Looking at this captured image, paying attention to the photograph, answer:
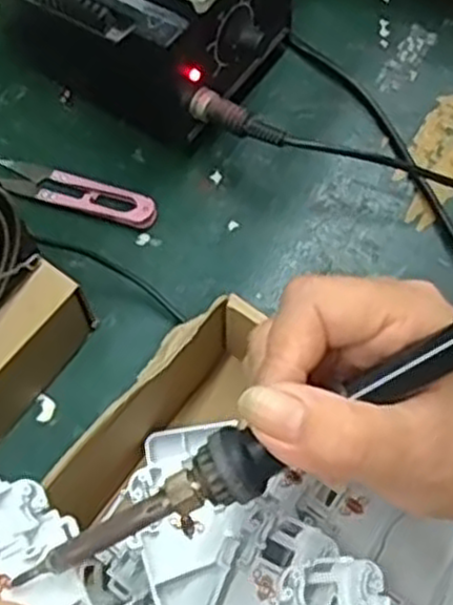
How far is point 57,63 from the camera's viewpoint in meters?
0.50

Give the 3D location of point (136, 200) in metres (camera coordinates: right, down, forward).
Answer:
(-0.053, -0.060, 0.456)

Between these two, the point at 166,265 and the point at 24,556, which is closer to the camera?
the point at 24,556

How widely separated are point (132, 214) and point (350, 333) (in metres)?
0.24

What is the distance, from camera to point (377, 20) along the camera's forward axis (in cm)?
52.1

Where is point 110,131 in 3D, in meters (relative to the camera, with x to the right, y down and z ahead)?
(-0.072, -0.107, 0.488)

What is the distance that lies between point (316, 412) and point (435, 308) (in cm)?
5.5

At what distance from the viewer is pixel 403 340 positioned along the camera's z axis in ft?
0.81

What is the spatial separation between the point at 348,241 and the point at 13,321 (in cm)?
19.3

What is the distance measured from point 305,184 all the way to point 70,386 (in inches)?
7.05

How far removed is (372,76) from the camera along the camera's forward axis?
50.1cm

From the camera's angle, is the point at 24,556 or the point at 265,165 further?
the point at 265,165

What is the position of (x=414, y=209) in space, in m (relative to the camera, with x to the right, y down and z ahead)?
(0.111, -0.055, 0.461)

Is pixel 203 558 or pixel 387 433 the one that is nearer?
pixel 387 433

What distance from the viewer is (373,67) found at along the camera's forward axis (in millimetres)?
504

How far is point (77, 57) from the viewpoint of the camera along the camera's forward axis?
0.50 meters

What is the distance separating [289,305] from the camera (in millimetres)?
245

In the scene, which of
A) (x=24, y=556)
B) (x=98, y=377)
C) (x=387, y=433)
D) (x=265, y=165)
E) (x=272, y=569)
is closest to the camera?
(x=387, y=433)

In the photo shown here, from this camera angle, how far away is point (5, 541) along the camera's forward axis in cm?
26.1

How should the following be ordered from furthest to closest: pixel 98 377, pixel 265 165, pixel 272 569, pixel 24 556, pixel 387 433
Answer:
pixel 265 165 > pixel 98 377 > pixel 272 569 > pixel 24 556 > pixel 387 433

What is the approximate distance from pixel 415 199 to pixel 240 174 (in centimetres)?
10.6

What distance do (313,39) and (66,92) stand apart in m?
0.16

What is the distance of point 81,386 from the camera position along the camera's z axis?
0.42m
